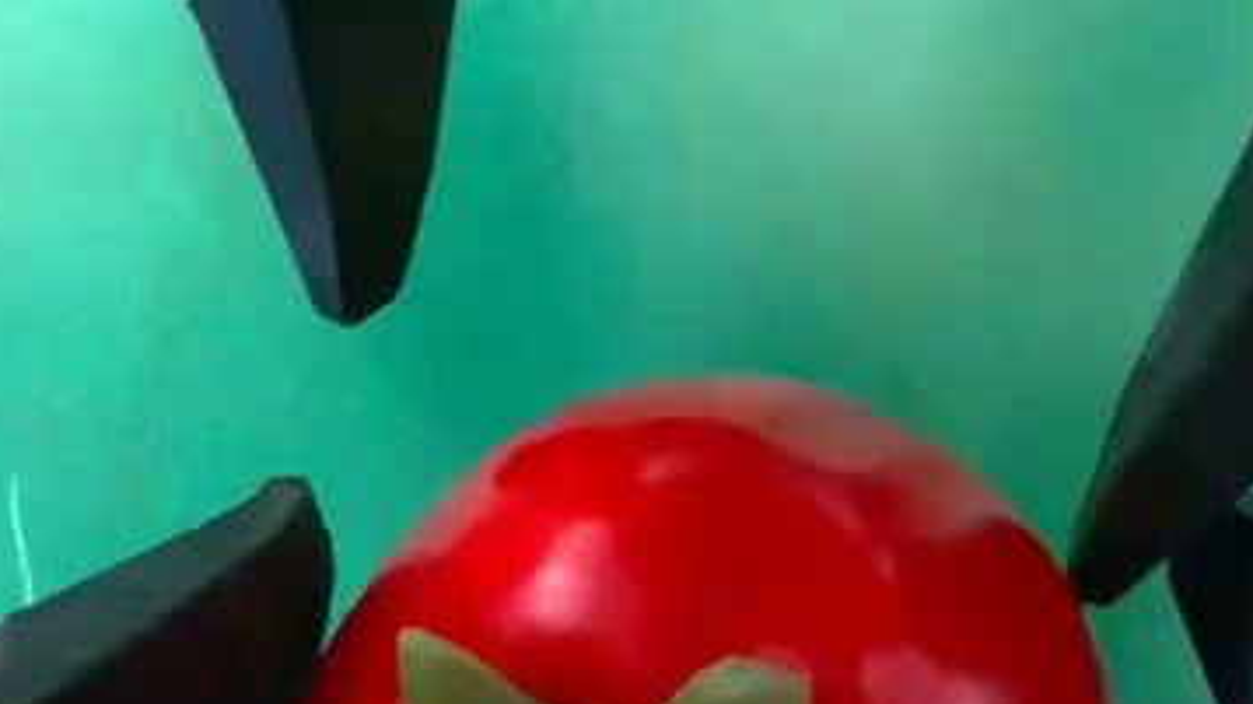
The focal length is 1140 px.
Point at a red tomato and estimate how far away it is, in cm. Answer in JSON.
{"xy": [722, 523], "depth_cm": 8.1}
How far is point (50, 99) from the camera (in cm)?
17.8
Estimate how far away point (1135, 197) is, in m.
0.161
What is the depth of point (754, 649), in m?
0.076
